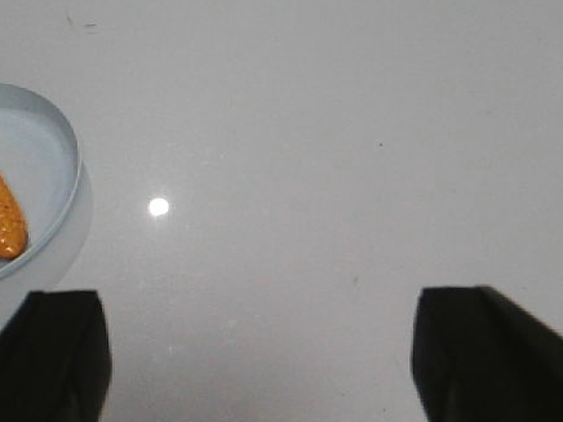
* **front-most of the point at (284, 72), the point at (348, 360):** the point at (348, 360)
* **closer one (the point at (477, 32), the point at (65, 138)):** the point at (65, 138)
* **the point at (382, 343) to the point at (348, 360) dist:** 2.5cm
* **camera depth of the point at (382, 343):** 40.5cm
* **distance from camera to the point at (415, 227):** 44.9cm
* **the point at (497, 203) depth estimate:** 46.2cm
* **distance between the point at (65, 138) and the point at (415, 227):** 26.9cm
